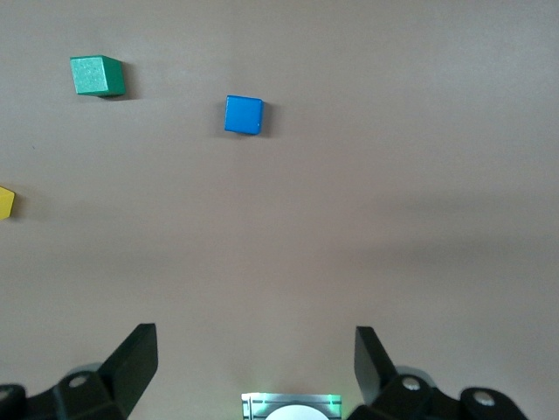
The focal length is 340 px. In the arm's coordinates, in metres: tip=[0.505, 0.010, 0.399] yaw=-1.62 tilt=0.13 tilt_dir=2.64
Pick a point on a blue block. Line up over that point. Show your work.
Blue block: pixel (243, 111)
Going straight down, the gripper lands at: (286, 190)
Gap right in the picture: about -0.059 m
Gap up in the picture: about 0.123 m
Picture right, in the arm's axes = (cos(yaw), sin(yaw)) = (cos(-1.62), sin(-1.62)) = (-0.049, -0.999)
Picture up, in the arm's axes = (-sin(yaw), cos(yaw)) = (0.999, -0.049)
Move = gap right * picture right + gap up * picture up = -0.059 * (-0.049, -0.999) + 0.123 * (0.999, -0.049) = (0.126, 0.053) m
Goal = tip + move = (0.505, 0.010) + (0.126, 0.053) = (0.631, 0.063) m
Length of the move = sqrt(0.126^2 + 0.053^2) = 0.137 m
Lined up before the move (within 0.02 m)? 0.137 >= 0.02, so no
